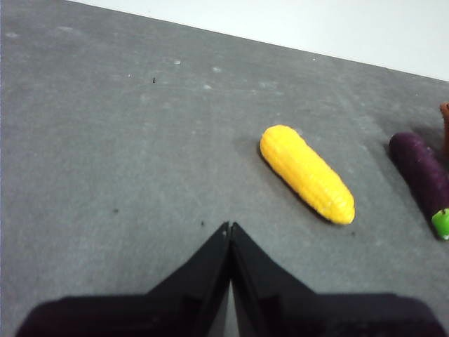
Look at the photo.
(1) From the camera's view, which way, right or left, would the corn need to slide to meet the gripper?
A) right
B) left
Solution: B) left
(2) Which half of the photo, left or right, would you crop off to get rid of the eggplant?
A) right
B) left
Solution: A) right
(3) Would you be wrong to say the corn is in neither the centre nor the right of the picture?
A) no
B) yes
Solution: B) yes
(4) To close the sideways distance to the eggplant, should the arm shift right or left as seen by the wrist camera?
A) right
B) left
Solution: A) right
